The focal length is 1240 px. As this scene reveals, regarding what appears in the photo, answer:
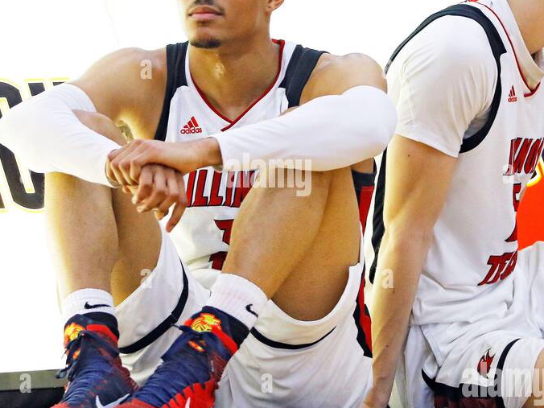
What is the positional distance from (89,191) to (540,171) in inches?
41.4

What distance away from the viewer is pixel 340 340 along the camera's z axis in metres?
2.28

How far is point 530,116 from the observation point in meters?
2.46

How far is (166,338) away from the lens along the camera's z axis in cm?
228

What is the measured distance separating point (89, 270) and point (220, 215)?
34 centimetres

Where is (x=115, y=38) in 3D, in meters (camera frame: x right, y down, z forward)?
(-0.32, -0.34, 2.54)

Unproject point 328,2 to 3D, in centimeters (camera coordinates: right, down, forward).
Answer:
(12, -43, 263)

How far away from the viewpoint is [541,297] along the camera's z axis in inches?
99.6

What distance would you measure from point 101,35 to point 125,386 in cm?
81

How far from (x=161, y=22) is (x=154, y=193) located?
665mm

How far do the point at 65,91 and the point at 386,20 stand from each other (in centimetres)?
77

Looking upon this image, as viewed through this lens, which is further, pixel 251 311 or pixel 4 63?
pixel 4 63

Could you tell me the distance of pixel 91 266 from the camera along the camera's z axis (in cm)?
212

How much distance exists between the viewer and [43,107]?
216cm

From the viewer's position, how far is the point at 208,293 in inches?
91.8

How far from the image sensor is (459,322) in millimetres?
2406

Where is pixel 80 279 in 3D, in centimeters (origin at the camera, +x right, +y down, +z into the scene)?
(-33, 13, 212)

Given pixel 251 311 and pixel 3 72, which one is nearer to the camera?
pixel 251 311

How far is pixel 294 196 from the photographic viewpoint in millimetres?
2114

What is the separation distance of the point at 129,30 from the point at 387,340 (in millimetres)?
823
